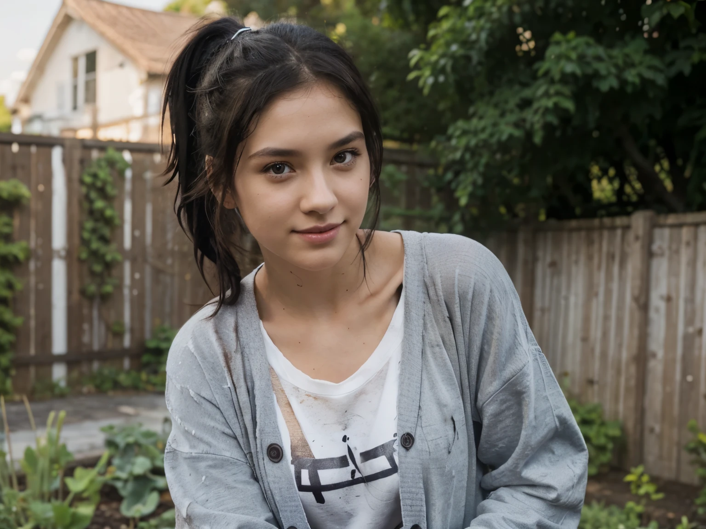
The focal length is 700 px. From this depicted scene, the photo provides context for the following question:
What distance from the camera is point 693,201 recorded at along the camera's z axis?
4312mm

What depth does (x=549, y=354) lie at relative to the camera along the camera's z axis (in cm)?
504

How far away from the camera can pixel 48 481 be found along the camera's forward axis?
299cm

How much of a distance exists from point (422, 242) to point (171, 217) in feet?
18.1

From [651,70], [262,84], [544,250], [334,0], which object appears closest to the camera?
[262,84]

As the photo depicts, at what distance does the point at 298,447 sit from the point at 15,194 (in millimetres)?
5274

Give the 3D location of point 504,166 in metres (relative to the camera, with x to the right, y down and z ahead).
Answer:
(1.01, -0.66, 4.68)

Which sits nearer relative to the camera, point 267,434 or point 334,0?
point 267,434

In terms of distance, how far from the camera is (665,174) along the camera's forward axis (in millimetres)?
4855

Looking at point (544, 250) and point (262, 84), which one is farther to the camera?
point (544, 250)

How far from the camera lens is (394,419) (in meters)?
1.54

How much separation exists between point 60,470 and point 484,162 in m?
3.02

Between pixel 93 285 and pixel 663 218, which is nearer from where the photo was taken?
pixel 663 218

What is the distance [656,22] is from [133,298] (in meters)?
5.08

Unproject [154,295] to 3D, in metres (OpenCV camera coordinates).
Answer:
(-1.95, 0.31, 6.89)

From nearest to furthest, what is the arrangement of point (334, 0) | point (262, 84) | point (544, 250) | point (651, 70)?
1. point (262, 84)
2. point (651, 70)
3. point (544, 250)
4. point (334, 0)

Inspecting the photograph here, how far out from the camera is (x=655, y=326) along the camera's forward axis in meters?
4.25

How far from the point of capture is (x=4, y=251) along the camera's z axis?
5.87 meters

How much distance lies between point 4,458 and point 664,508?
3.20 meters

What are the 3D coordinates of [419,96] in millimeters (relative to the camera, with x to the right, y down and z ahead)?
(567, -1425, 5965)

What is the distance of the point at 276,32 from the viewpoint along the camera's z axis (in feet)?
4.98

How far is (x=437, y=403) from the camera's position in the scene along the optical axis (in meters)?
1.52

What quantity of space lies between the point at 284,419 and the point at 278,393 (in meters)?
0.06
